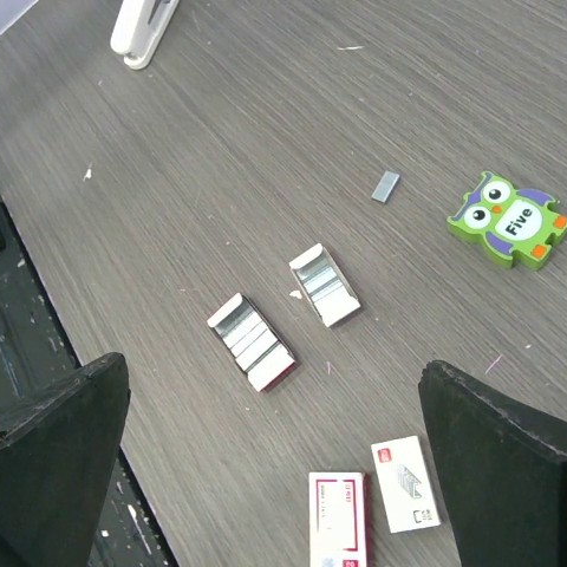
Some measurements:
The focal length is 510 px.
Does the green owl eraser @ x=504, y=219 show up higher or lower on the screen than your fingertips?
The green owl eraser @ x=504, y=219 is higher in the 2D image.
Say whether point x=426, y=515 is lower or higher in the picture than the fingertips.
Point x=426, y=515 is lower in the picture.
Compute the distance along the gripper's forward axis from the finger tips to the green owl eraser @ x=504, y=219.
Around 18.2 cm forward.
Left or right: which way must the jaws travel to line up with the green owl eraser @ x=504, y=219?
Right, as far as I can tell.
